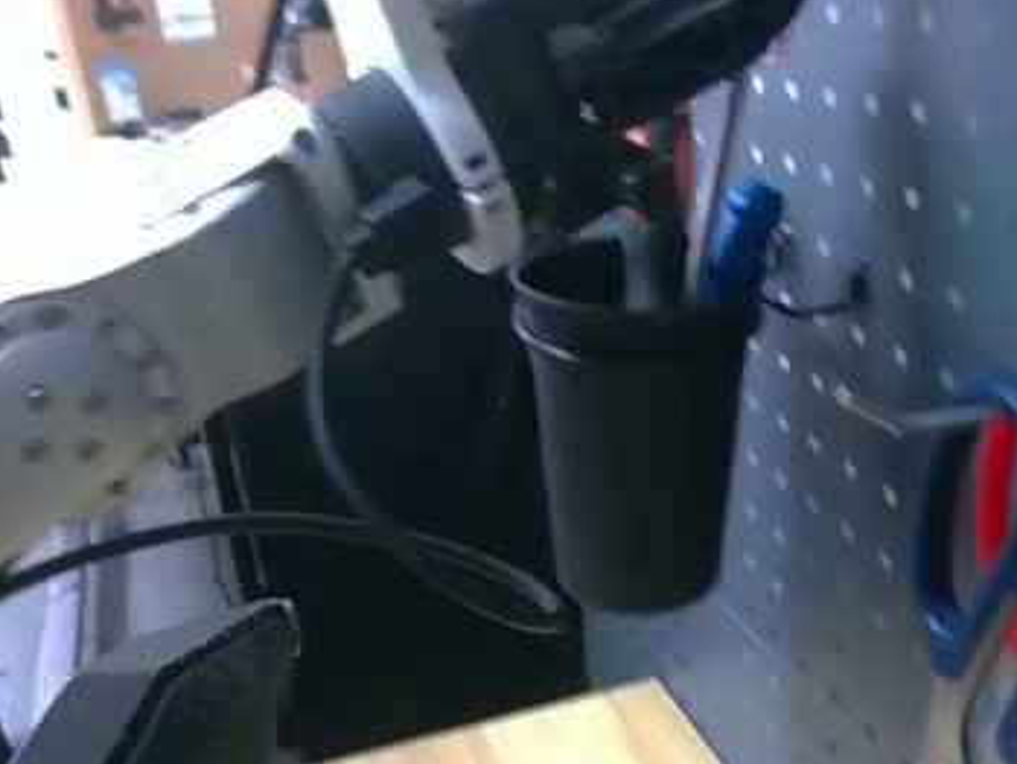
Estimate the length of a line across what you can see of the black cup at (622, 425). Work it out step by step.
Physical size ≈ 6.2 cm
Edge pixels: (540, 425), (735, 425)
Size in the image = 735 − 540 = 195 px
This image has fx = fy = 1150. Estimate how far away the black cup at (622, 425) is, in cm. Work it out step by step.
Depth = focal length × physical size / size in the image = 1150 × 6.2 / 195 = 36.6 cm
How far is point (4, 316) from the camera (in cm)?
23.9
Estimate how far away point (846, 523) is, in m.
0.403
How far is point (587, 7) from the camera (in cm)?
27.7
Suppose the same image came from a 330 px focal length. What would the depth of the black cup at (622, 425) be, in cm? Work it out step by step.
Depth = focal length × physical size / size in the image = 330 × 6.2 / 195 = 10.5 cm
